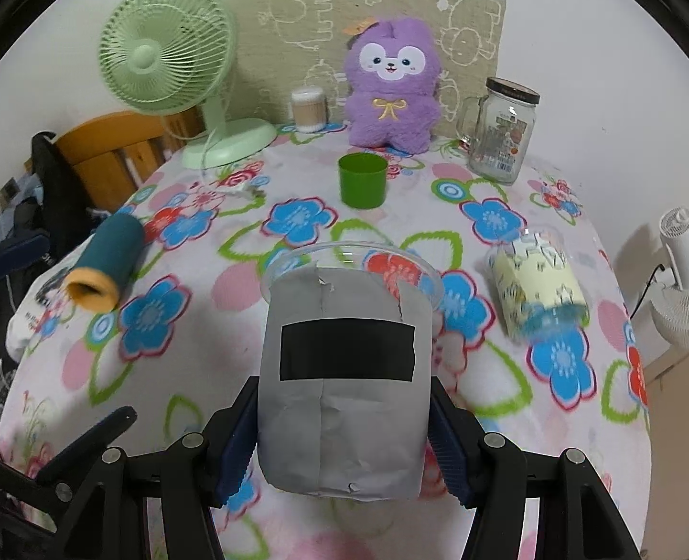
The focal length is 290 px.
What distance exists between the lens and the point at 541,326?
175mm

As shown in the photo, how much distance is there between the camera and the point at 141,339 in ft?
0.697

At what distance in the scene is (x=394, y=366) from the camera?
0.080 metres

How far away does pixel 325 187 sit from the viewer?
33.6 centimetres

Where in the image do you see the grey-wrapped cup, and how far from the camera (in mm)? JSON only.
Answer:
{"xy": [343, 387], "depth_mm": 76}

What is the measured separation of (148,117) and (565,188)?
2.644ft

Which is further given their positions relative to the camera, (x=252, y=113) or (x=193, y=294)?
(x=252, y=113)

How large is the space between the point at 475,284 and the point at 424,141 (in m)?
0.248

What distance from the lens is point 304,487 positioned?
0.066 m

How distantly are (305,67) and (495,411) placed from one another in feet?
1.786

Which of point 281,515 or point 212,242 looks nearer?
point 281,515

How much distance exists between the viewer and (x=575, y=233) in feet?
0.956

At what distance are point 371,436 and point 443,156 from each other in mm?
420

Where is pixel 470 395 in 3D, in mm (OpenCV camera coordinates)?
(87, 78, 178)

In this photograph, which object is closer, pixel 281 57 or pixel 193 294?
pixel 193 294

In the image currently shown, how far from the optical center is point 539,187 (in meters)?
0.356

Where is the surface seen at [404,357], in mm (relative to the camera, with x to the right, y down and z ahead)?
(18, 23, 83)

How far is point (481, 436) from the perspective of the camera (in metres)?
0.070
